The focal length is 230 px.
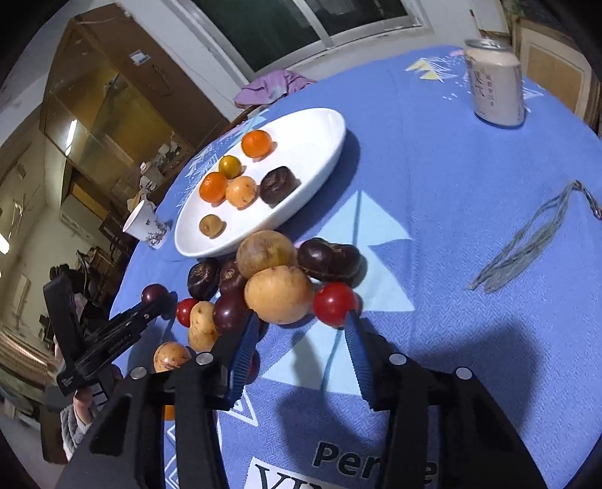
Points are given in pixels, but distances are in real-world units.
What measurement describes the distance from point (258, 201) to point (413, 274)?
0.188m

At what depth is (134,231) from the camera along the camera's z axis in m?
0.351

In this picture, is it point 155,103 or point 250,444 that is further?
point 155,103

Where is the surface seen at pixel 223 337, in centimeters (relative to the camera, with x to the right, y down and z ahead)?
(-3.4, 3.5, 9.2)

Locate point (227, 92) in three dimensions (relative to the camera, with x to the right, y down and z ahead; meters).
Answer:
(-0.475, -1.041, 1.141)

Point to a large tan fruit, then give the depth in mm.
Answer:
(280, 295), 137 mm

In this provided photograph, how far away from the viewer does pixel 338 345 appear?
0.137 meters

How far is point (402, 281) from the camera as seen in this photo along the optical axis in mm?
137

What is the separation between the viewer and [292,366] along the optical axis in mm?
144

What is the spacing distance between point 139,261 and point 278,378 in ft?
1.468

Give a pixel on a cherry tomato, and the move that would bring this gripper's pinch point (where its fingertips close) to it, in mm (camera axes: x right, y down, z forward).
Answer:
(334, 304), offset (17, -9, 0)

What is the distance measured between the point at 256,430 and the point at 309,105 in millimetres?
482

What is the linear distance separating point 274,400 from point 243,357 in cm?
7.5

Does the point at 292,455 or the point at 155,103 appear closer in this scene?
the point at 292,455

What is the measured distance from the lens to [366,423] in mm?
101

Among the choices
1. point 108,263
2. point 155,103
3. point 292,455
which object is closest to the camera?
point 292,455

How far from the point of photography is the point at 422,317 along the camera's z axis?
119mm

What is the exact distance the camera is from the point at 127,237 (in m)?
1.594

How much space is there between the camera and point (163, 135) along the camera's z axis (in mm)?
1253
